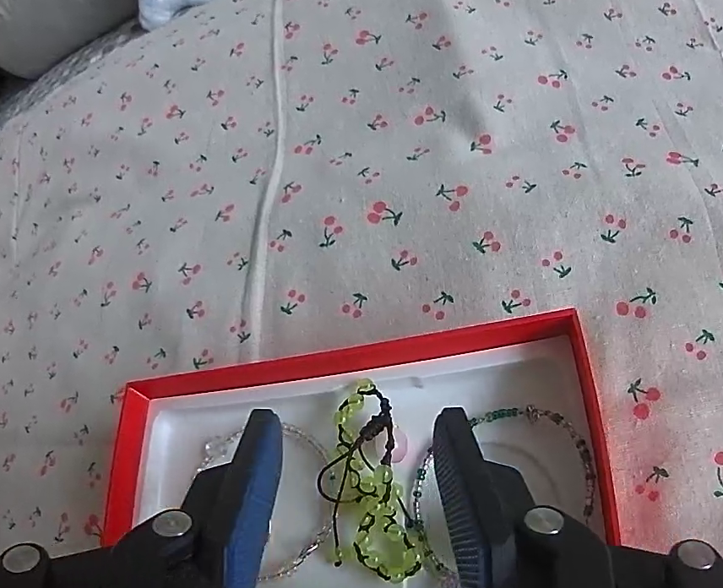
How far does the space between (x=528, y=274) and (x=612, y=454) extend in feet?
0.288

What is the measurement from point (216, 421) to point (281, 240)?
0.378 ft

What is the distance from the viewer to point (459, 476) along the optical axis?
0.089 m

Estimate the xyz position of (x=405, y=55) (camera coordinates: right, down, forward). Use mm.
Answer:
(29, -155, 313)

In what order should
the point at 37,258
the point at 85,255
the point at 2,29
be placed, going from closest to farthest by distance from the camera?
the point at 85,255
the point at 37,258
the point at 2,29

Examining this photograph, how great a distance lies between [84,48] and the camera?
2.129 ft

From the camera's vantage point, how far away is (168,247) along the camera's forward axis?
1.033 ft

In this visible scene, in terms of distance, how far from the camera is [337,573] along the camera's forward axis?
0.518ft

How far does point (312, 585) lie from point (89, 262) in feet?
0.943

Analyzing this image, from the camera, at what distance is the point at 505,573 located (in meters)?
0.068

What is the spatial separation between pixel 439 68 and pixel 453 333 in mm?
200

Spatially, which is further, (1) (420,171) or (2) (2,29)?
(2) (2,29)

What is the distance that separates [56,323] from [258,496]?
310mm

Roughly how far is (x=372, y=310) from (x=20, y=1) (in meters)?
0.746

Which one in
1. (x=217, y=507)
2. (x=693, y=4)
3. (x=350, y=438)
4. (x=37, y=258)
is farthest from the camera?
(x=37, y=258)

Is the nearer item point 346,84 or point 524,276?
point 524,276

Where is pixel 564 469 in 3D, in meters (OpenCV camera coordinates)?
(0.063, 0.054, 0.147)

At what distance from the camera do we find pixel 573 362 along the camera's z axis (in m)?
0.161

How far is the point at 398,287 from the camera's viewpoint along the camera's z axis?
9.68 inches

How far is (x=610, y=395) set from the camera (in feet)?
0.618

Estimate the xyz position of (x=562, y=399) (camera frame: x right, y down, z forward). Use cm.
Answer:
(6.5, 3.4, 15.7)

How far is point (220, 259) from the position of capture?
0.296 metres

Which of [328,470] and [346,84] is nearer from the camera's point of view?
[328,470]
